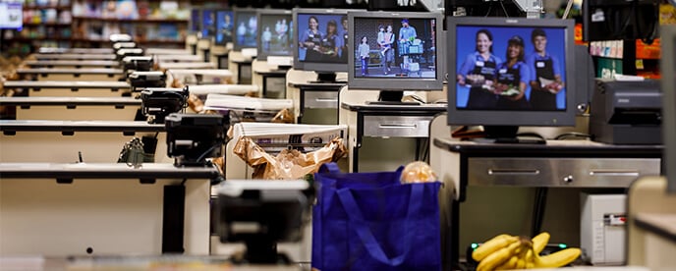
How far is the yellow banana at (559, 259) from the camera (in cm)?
447.3
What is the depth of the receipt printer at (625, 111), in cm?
450.4
